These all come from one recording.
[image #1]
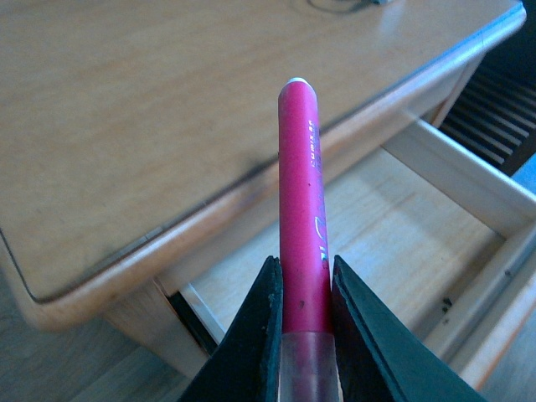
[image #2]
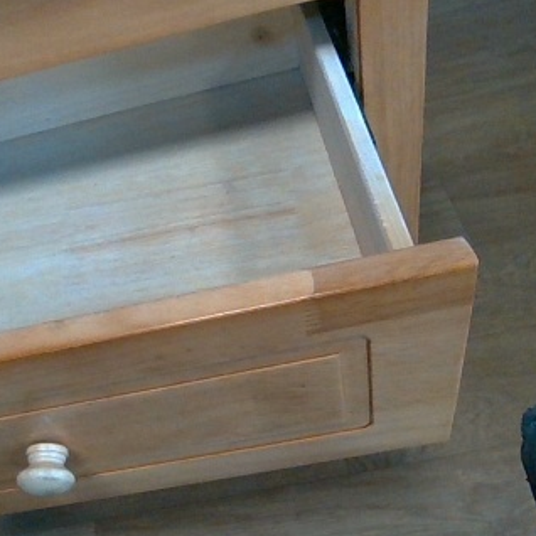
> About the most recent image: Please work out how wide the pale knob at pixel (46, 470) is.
0.020 m
